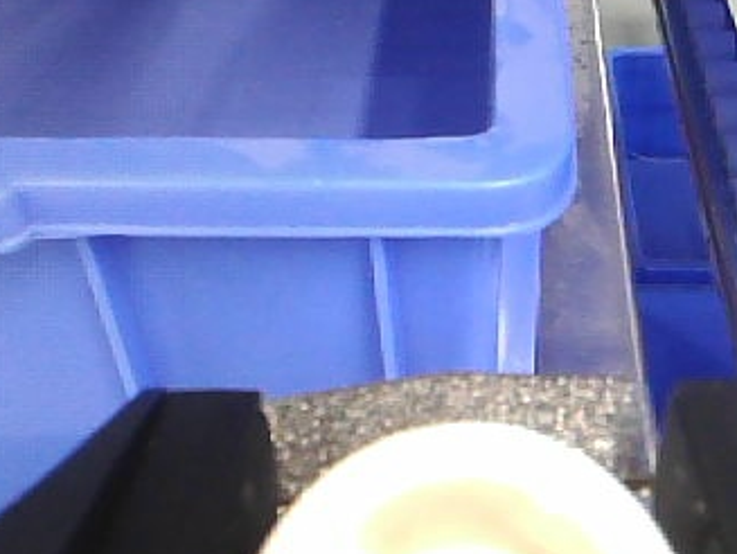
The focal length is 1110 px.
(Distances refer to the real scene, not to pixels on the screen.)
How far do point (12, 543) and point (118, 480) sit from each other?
0.01 metres

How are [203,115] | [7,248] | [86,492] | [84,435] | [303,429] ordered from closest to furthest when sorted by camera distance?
[86,492] < [303,429] < [7,248] < [84,435] < [203,115]

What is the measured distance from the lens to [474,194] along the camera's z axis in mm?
248

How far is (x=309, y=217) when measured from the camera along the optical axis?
0.862ft

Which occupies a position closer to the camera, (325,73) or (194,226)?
(194,226)

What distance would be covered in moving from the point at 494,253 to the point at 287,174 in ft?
0.17

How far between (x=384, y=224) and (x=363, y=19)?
1.144ft

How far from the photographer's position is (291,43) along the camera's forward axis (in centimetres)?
58.1

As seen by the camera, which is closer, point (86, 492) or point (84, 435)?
point (86, 492)

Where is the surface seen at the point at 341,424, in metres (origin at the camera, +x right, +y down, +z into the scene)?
(-0.003, 0.014, 0.113)

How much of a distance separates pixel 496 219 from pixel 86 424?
0.399 ft

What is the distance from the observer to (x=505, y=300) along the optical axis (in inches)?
9.68

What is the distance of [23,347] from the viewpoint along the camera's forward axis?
0.27 meters

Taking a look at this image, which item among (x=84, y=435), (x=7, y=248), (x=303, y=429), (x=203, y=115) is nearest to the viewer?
(x=303, y=429)

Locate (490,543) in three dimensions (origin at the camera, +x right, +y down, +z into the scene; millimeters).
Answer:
(11, 23, 99)

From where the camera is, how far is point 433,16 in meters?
0.58

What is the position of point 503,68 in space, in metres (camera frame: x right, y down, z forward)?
(0.031, -0.048, 0.250)

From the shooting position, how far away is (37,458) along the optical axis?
0.32 meters

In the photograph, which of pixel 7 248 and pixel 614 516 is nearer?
pixel 614 516

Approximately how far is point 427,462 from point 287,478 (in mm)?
19

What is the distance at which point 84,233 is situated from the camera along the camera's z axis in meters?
0.26

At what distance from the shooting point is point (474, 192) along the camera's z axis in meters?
0.25

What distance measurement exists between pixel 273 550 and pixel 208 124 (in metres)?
0.46
